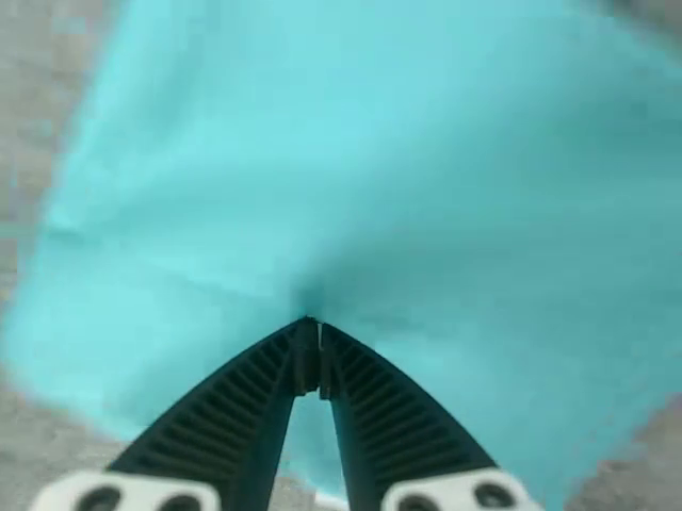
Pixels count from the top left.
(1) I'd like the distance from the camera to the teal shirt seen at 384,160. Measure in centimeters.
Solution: ~13.4 centimeters.
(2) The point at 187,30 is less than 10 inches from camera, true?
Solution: Yes.
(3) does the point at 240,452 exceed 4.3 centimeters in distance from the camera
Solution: Yes.
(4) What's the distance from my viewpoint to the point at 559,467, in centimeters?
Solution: ~17.9 centimeters.
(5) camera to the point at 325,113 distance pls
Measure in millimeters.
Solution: ~129 millimeters.
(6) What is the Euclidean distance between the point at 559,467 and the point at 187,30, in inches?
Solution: ~7.4 inches.
